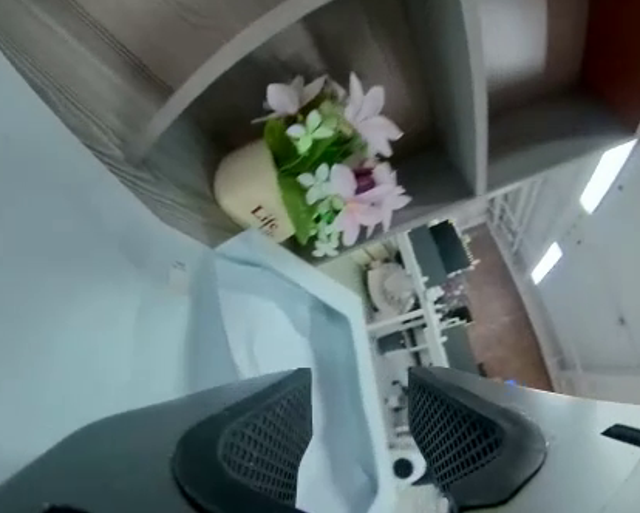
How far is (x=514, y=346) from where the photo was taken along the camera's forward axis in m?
3.40

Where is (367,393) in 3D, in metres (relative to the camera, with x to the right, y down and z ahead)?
(0.061, 0.189, 0.291)

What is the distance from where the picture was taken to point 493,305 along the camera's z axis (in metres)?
3.89

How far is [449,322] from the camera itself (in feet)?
6.48

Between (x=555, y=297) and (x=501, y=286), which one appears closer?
(x=555, y=297)

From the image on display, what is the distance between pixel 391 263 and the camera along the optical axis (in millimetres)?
2917

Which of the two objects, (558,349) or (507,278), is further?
(507,278)

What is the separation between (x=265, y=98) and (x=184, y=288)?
0.23m

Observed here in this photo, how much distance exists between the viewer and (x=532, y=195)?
2.62m

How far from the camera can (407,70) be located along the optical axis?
22.4 cm

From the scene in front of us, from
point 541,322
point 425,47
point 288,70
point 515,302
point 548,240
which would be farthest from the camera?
point 515,302

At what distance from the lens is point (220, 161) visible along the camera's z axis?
0.28 meters

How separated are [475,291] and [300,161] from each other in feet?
16.99

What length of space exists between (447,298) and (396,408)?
4.813ft

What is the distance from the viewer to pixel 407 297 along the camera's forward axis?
2753mm

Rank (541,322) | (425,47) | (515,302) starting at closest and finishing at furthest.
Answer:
(425,47), (541,322), (515,302)

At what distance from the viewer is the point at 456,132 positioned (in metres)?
0.22

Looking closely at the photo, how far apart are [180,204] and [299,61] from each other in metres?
0.20

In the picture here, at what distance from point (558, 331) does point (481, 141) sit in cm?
511.9

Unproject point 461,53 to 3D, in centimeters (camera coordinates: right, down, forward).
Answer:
(10.0, -15.4, 12.2)

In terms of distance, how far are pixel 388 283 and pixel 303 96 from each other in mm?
2783

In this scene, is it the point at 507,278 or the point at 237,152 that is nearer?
the point at 237,152

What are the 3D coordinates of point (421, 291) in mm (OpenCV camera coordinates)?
(994, 349, 2161)
